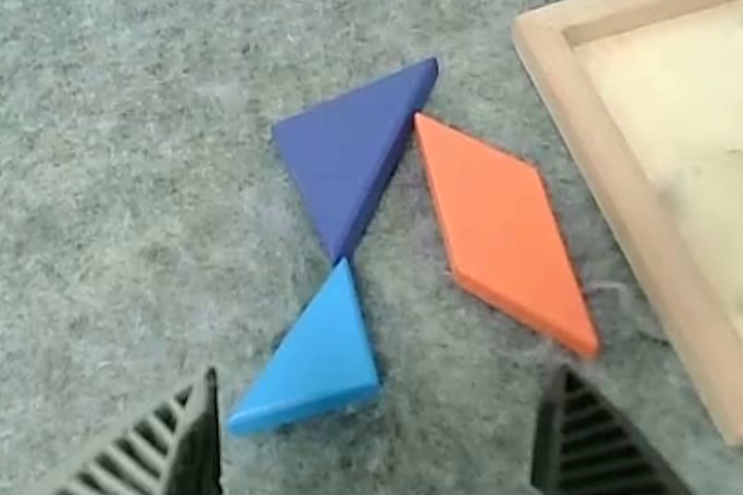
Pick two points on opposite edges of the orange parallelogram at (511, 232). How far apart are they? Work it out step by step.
Physical span ≈ 2.7 cm
Endpoints: (446, 256), (555, 217)
Span in pixels = √((555 − 446)² + (256 − 217)²) = 116 px
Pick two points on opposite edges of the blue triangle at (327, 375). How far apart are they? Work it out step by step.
Physical span ≈ 2.2 cm
Endpoints: (281, 342), (362, 400)
Span in pixels = √((362 − 281)² + (400 − 342)²) = 100 px
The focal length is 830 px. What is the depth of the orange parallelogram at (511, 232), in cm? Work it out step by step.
Depth = focal length × physical span ÷ span in pixels = 830 × 2.7 ÷ 116 = 19.3 cm
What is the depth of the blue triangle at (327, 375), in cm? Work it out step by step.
Depth = focal length × physical span ÷ span in pixels = 830 × 2.2 ÷ 100 = 18.3 cm
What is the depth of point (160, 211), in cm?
21.9
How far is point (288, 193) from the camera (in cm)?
21.5
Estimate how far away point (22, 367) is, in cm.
20.3
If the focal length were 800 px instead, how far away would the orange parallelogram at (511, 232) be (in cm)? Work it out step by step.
Depth = focal length × physical span ÷ span in pixels = 800 × 2.7 ÷ 116 = 18.6 cm
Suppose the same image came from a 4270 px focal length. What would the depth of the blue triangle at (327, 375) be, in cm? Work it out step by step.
Depth = focal length × physical span ÷ span in pixels = 4270 × 2.2 ÷ 100 = 93.9 cm
